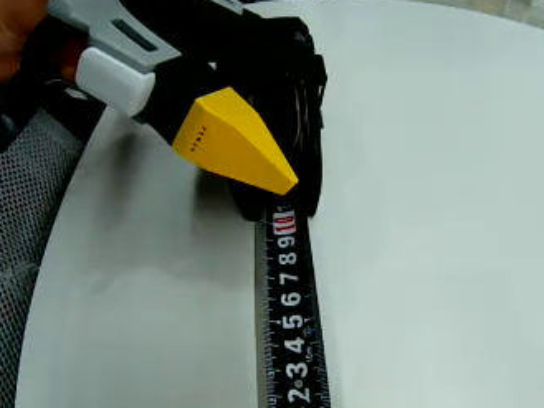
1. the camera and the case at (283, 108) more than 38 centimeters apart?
no
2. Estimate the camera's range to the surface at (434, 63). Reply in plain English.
The surface at (434, 63) is at a depth of 27.8 centimeters.
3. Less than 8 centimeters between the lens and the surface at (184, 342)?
no
